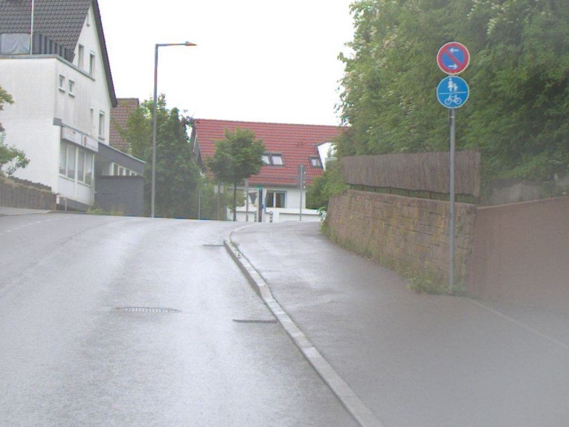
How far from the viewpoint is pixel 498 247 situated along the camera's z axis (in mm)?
25322

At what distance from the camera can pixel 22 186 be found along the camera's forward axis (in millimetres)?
68894

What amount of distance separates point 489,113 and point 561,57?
5.97 m

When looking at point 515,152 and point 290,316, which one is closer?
point 290,316

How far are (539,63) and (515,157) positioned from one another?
2.73m

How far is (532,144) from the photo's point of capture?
26.7 metres

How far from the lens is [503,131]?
27790mm

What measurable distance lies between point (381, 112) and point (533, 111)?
58.5ft

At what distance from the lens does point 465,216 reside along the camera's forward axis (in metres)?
27.3

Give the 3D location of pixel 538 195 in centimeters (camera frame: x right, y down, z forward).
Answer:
(327, -23, 2556)

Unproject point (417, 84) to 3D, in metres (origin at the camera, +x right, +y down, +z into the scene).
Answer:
(2.50, -2.40, 37.32)

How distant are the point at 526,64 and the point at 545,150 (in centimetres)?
115

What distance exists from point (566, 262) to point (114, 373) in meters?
11.1

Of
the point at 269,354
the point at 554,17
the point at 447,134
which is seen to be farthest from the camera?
the point at 447,134

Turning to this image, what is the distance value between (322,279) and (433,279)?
2.14 metres

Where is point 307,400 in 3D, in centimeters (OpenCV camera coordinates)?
(16, 130, 1385)

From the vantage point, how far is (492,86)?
26894 mm

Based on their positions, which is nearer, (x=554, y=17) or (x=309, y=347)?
(x=309, y=347)

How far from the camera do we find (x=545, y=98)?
26411 millimetres

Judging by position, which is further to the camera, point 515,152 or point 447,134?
point 447,134

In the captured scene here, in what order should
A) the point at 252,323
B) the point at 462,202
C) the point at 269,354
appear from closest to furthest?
the point at 269,354
the point at 252,323
the point at 462,202

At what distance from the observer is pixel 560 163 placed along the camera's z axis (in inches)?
1006

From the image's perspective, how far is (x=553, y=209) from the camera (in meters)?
25.2
